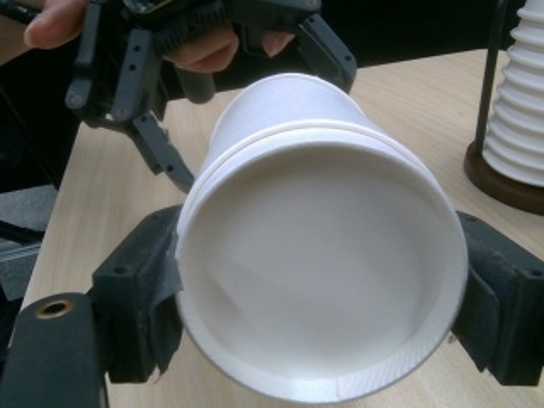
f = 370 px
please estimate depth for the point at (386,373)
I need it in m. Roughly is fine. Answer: 0.07 m.
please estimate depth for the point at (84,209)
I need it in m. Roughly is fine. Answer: 0.28 m.
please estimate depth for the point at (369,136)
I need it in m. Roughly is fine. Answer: 0.06 m.
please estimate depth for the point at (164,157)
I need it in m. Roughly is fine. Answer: 0.16 m.
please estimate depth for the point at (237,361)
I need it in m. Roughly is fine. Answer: 0.08 m.
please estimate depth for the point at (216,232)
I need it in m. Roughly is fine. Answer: 0.07 m.
